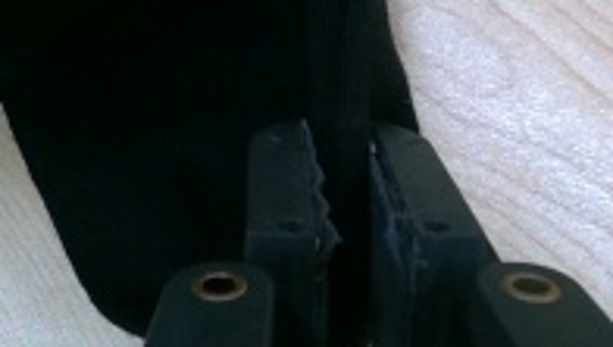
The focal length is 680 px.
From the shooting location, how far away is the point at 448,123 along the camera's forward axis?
126 millimetres

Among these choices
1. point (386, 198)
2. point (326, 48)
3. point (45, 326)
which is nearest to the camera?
point (386, 198)

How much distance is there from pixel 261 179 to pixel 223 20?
5.2 centimetres

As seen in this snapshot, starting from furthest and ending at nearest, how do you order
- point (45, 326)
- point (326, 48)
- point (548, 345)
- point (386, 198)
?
point (45, 326)
point (326, 48)
point (386, 198)
point (548, 345)

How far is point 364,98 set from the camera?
0.351 feet

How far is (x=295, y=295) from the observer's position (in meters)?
0.069

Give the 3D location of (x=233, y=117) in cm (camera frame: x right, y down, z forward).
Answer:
(-1.3, -1.0, 12.1)

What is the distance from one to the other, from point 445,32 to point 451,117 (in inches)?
0.65

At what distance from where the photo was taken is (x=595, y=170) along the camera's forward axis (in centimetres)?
11.9

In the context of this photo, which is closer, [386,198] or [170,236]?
[386,198]

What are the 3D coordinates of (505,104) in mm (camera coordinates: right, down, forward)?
(36, -13, 124)

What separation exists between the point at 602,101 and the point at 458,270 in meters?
0.068

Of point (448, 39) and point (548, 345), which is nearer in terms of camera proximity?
point (548, 345)

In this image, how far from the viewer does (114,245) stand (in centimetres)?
12.5

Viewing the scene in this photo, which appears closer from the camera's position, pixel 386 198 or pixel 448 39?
pixel 386 198

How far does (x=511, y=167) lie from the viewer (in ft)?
0.401

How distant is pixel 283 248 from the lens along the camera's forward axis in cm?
6.8

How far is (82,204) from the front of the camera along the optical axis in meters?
0.129

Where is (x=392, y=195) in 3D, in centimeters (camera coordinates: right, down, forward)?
(1.0, 0.2, 7.9)

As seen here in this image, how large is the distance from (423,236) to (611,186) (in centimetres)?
6.6

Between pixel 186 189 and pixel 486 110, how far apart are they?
2.21 inches

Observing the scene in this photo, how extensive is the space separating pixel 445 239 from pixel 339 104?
0.145ft

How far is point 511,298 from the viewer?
0.203 ft
